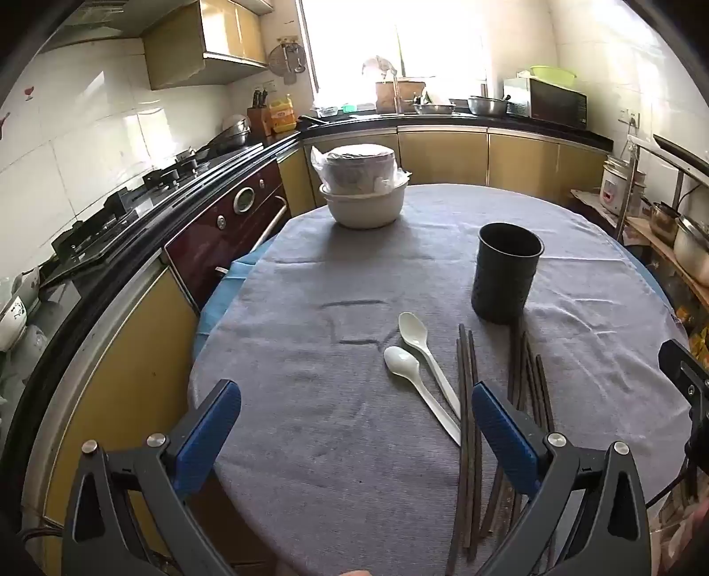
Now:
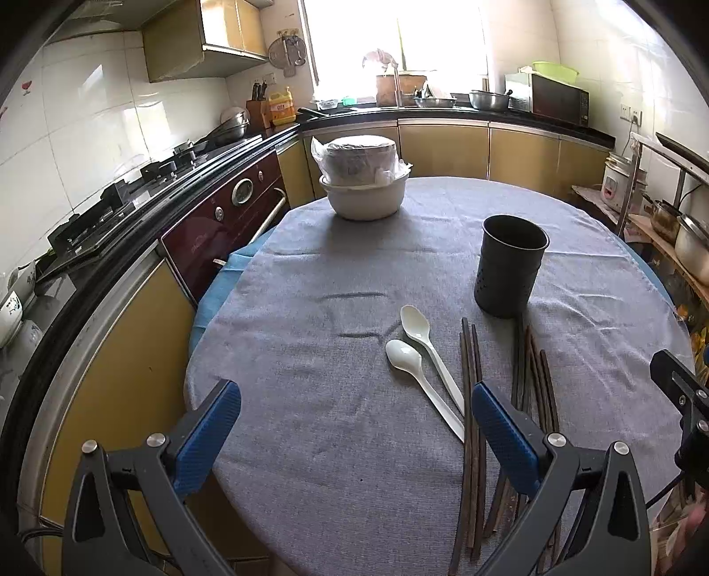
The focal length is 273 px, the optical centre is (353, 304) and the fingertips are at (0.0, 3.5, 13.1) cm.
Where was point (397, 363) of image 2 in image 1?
[396, 369]
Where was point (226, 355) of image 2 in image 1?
[229, 361]
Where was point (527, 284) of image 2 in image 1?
[524, 290]
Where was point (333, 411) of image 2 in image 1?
[332, 416]
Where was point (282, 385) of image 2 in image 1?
[283, 390]
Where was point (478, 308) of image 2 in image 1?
[475, 314]
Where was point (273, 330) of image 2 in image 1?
[275, 337]
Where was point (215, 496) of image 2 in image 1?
[217, 498]
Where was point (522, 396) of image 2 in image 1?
[517, 400]
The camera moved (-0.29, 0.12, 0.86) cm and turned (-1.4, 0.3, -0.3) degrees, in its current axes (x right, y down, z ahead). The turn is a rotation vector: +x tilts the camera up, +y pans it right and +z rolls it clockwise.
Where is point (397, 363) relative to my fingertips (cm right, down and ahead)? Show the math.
In image 1: (396, 369)
Lens distortion: small
Corrected for the turn = (396, 369) rotated by (1.4, -0.3, 0.3) degrees = (394, 362)
Shift in x = 394 - 397 = -3 px, too small to triangulate
Estimated depth: about 27.1 cm
Right of the camera: about 4.5 cm
Down from the camera: about 6.0 cm
Offset = (right, down, depth) - fingertips = (4.5, 6.0, 27.1) - (0.0, 3.5, 13.1) = (4.5, 2.5, 14.0) cm
Between the fingers? no
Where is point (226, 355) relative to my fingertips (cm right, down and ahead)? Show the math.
In image 1: (229, 361)
Lens distortion: small
Corrected for the turn = (229, 361) rotated by (1.4, -0.3, 0.3) degrees = (228, 354)
Shift in x = 228 - 226 = 2 px, too small to triangulate
Estimated depth: about 31.1 cm
Right of the camera: about -15.9 cm
Down from the camera: about 6.4 cm
Offset = (right, down, depth) - fingertips = (-15.9, 6.4, 31.1) - (0.0, 3.5, 13.1) = (-15.9, 2.9, 18.0) cm
Between the fingers? no
